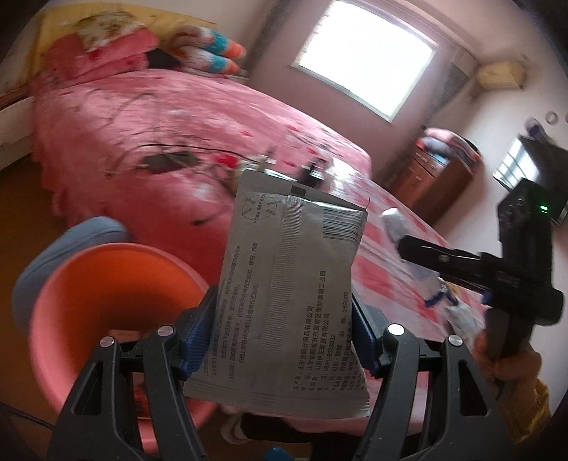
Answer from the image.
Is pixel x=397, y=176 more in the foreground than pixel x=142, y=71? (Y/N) N
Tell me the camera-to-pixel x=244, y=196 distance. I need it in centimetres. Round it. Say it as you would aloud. Thirteen centimetres
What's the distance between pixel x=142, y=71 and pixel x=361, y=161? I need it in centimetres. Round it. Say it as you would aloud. One hundred fifty-five centimetres
